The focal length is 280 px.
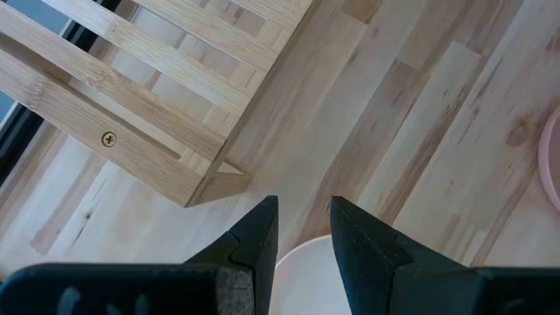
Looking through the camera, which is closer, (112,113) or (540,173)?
(112,113)

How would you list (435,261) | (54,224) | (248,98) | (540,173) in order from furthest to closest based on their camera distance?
(54,224) → (540,173) → (248,98) → (435,261)

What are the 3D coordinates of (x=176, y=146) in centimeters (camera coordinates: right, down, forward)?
(-5.6, -0.7, 15.1)

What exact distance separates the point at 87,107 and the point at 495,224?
37.3 cm

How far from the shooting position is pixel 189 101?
32.5cm

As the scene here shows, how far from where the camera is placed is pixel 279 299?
0.303 metres

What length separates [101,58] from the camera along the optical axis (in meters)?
0.337

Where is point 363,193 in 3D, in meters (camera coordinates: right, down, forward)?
(0.088, 0.037, 0.307)

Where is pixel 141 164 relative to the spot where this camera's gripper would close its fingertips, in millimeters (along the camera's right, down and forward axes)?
(-85, -16, 41)

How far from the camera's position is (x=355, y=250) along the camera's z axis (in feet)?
0.263

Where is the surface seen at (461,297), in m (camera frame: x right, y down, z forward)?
(0.027, 0.021, 0.042)

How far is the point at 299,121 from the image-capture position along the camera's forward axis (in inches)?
12.51

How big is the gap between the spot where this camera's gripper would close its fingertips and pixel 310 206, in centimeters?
20.3

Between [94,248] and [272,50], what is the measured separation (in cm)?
31.3

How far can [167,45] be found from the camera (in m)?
0.154

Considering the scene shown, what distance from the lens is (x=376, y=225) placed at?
8.0 centimetres

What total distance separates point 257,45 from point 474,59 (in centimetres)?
28.1

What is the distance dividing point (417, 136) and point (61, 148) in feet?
1.345

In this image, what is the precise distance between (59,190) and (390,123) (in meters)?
0.389

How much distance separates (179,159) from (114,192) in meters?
0.227

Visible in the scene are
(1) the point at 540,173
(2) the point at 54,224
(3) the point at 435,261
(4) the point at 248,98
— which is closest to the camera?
(3) the point at 435,261

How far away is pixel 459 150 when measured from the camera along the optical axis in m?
0.303

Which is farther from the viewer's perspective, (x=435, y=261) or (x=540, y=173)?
(x=540, y=173)

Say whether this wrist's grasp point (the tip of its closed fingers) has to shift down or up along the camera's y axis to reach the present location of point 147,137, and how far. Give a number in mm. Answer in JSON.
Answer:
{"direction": "up", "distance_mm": 31}

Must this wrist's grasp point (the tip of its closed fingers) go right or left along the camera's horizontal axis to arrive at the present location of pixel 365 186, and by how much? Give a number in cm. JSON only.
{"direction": "right", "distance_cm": 8.0}

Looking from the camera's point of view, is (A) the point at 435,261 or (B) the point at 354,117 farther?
(B) the point at 354,117

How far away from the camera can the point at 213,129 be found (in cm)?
15.0
